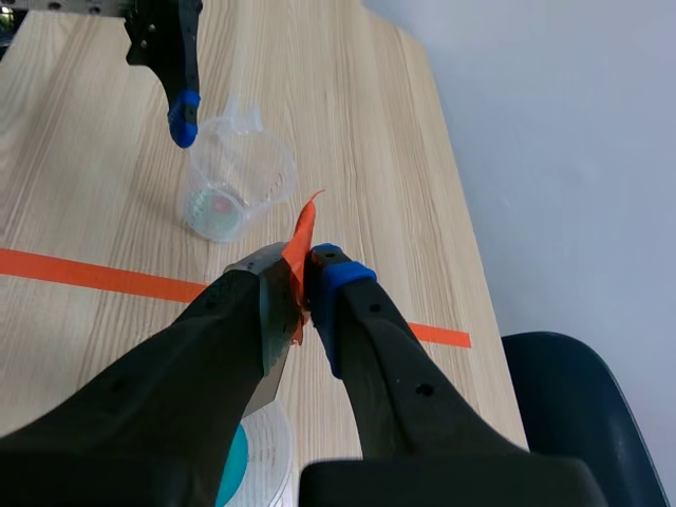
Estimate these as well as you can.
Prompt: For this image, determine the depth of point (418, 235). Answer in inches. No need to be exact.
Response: Point (418, 235) sits about 23 inches away.

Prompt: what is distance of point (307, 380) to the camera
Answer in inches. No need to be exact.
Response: Depth: 15 inches.

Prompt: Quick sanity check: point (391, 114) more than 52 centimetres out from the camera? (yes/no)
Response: Yes

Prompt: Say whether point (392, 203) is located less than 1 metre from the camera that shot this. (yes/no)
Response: Yes

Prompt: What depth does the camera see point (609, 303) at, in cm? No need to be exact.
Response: Point (609, 303) sits about 101 centimetres away.

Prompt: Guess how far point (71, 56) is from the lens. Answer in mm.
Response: 409 millimetres, roughly.

